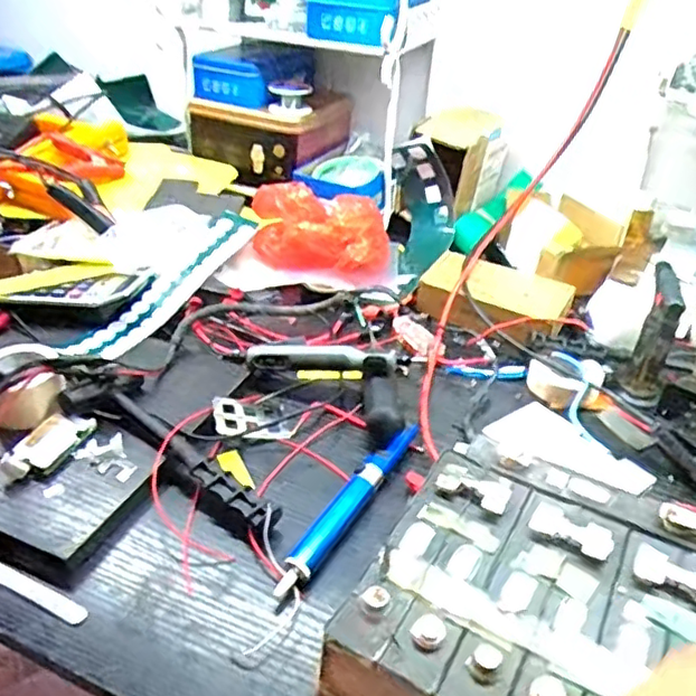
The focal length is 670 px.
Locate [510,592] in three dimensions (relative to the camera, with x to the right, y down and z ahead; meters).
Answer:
(0.081, 0.122, 0.336)

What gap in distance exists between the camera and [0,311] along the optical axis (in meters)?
0.648

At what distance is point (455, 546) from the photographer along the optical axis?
35.6 cm

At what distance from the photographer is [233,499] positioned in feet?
1.567

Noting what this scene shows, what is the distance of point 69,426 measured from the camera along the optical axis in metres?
0.523

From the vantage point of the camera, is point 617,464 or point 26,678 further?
point 26,678

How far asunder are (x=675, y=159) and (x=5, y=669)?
1.002 m

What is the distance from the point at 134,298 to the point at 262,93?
35.7 cm

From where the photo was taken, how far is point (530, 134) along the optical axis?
3.393 ft

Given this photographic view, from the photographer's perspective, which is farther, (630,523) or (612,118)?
(612,118)

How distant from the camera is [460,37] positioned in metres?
0.907

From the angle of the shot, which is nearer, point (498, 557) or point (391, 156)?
point (498, 557)

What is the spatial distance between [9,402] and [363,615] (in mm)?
326

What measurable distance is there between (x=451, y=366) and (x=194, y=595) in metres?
0.333

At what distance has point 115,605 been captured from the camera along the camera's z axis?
0.427m

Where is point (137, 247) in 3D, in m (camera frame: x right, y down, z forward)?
(-0.231, -0.110, 0.735)

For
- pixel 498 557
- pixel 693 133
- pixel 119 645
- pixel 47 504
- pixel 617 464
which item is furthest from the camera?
pixel 693 133

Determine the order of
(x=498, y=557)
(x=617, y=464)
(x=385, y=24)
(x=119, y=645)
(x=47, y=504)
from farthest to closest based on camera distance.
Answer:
(x=385, y=24), (x=617, y=464), (x=47, y=504), (x=119, y=645), (x=498, y=557)

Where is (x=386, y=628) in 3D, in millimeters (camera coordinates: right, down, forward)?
(18, 129, 310)

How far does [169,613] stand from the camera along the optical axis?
0.427m

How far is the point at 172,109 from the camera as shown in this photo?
127.3 centimetres

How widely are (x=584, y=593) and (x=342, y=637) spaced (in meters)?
0.125

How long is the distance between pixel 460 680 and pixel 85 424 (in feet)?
1.172
